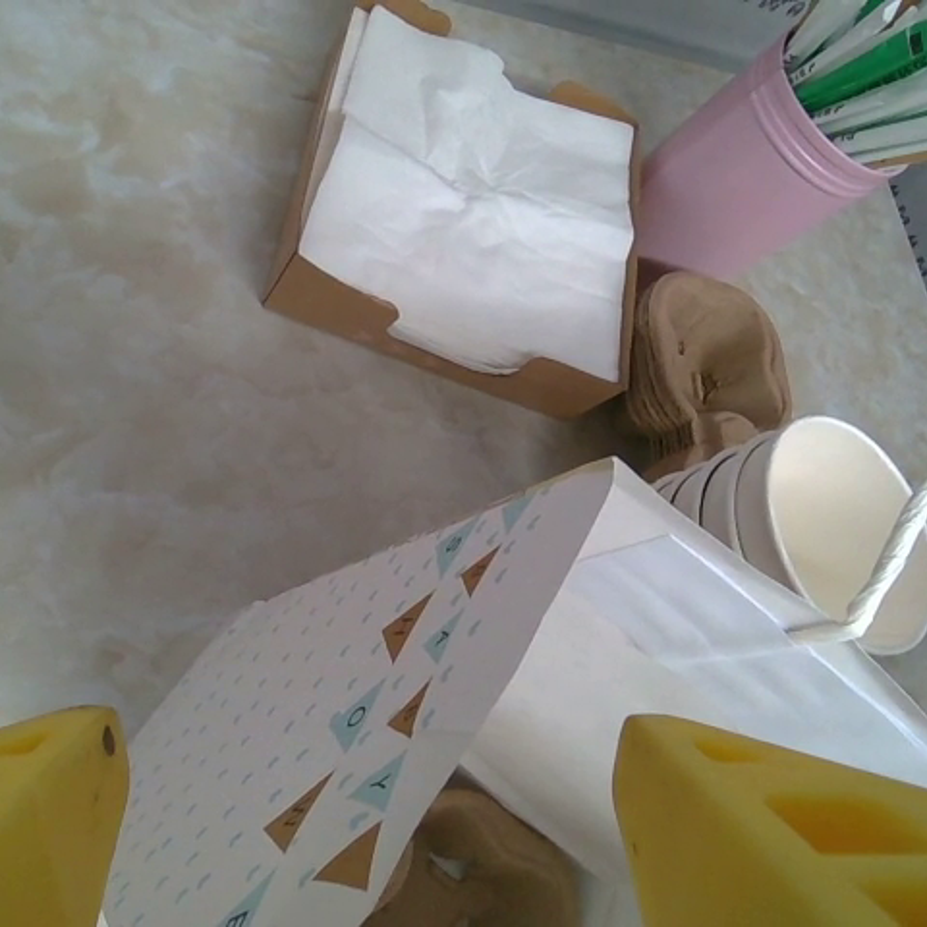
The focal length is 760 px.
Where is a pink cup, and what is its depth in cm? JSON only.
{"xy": [746, 174], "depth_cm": 44.4}
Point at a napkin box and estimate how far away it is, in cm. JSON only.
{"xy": [304, 294], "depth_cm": 39.8}
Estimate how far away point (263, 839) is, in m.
0.141
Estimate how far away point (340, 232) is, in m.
0.404
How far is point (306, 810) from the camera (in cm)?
13.7
